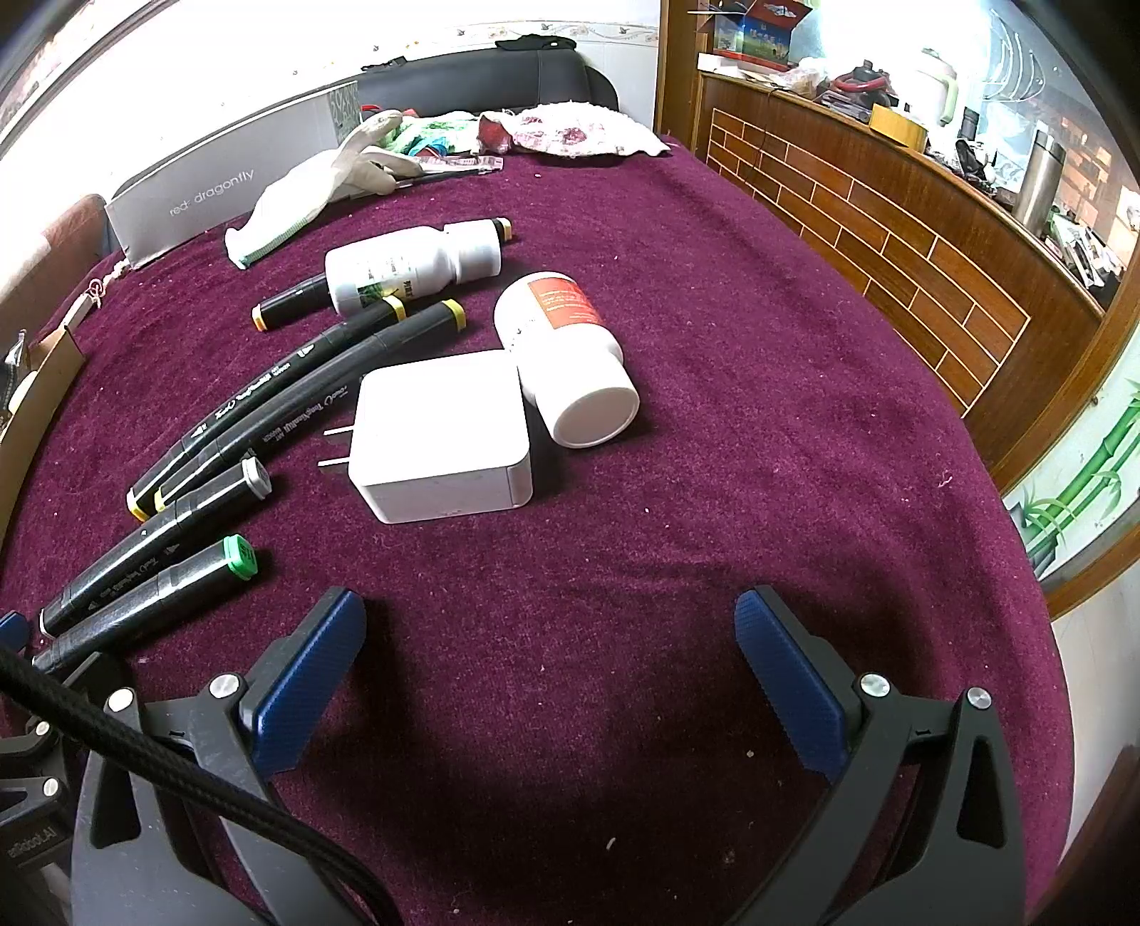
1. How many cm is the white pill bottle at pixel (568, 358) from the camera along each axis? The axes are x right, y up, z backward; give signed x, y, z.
[0.6, 3.1, -12.0]
